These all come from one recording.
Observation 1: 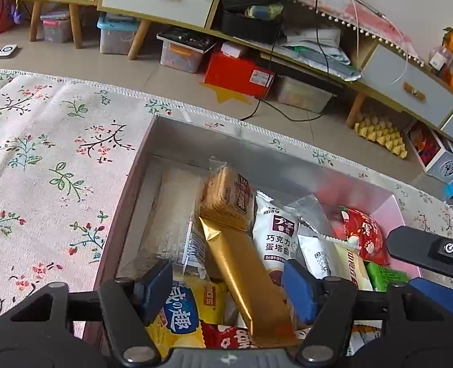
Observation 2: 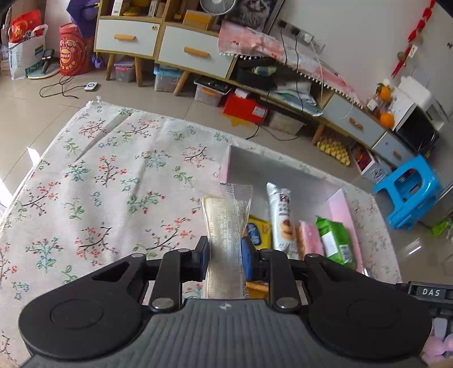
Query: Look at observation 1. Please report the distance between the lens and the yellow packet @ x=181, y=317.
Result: about 130 millimetres
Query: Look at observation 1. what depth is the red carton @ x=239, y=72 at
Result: about 825 millimetres
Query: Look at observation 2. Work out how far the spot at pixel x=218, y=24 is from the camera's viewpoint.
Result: about 677 millimetres
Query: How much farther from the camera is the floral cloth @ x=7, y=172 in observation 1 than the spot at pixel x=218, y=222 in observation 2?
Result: 33 millimetres
